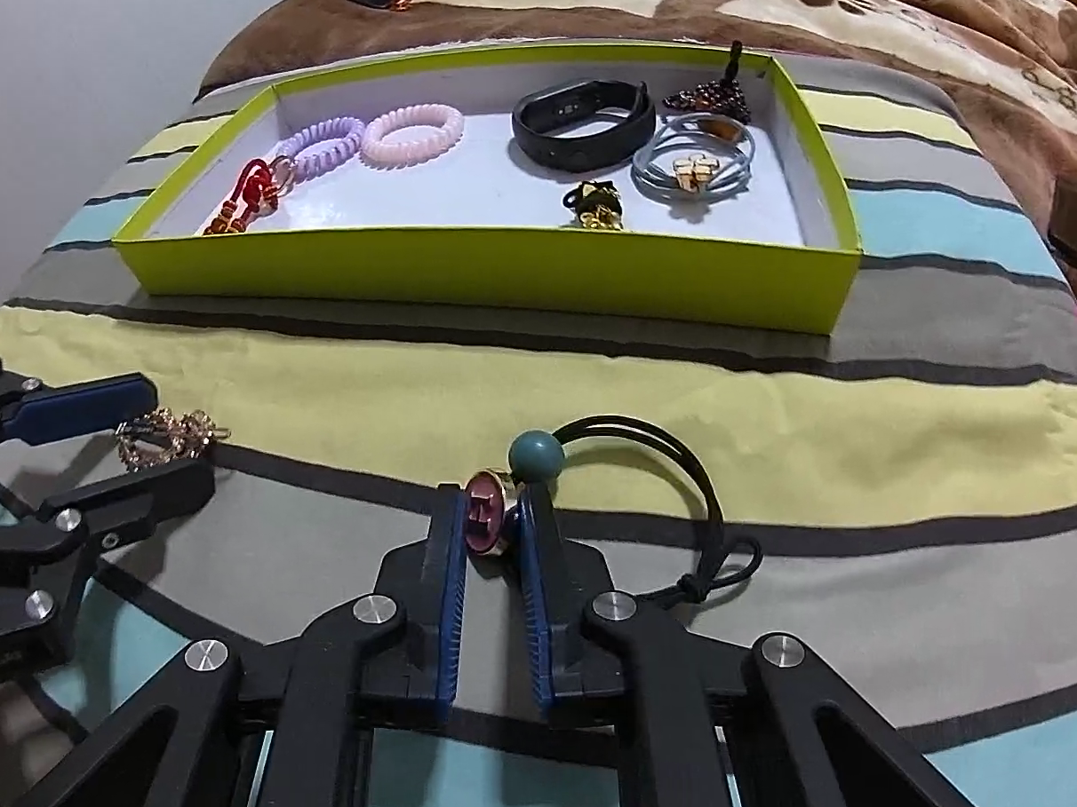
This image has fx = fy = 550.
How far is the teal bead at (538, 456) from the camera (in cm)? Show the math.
Real size ≈ 1.3 cm
Endpoints: (508, 456), (564, 456)
Size in pixels = 564 − 508 = 56 px
Depth = focal length × real size ÷ size in pixels = 550 × 1.3 ÷ 56 = 12.8 cm
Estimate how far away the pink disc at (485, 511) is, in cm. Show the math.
Real size ≈ 1.9 cm
Endpoints: (484, 553), (486, 471)
Size in pixels = √((486 − 484)² + (553 − 471)²) = 82 px
Depth = focal length × real size ÷ size in pixels = 550 × 1.9 ÷ 82 = 12.7 cm
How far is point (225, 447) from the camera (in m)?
0.154
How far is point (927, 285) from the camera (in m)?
0.142
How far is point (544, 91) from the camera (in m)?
0.224
